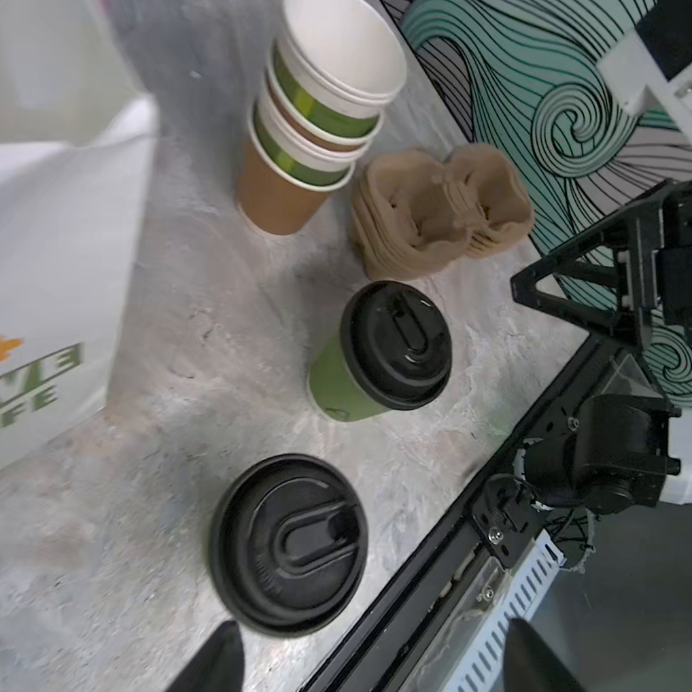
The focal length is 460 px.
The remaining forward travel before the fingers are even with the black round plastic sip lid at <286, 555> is 0.109 m.
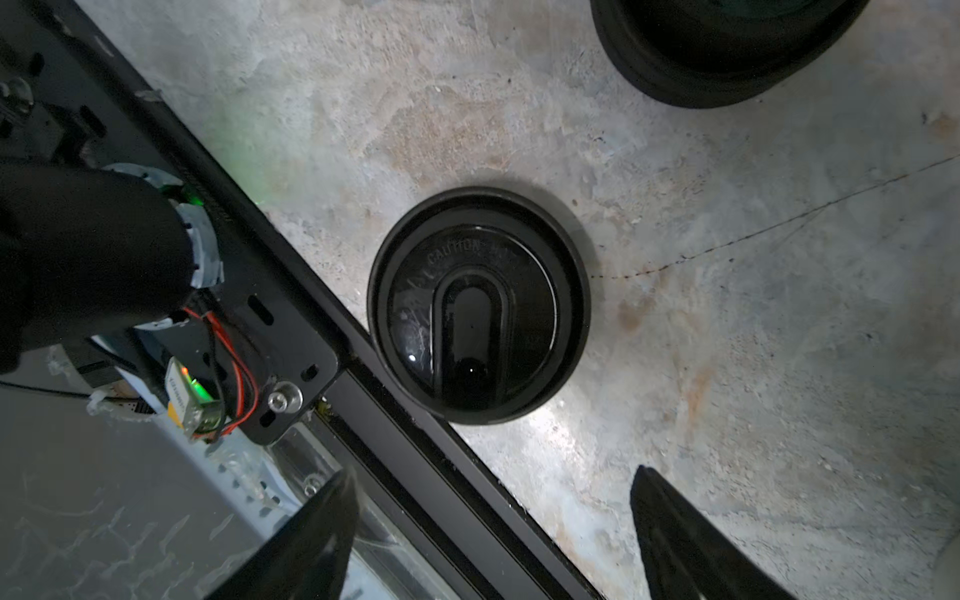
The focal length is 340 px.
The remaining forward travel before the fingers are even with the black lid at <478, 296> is 0.045 m.
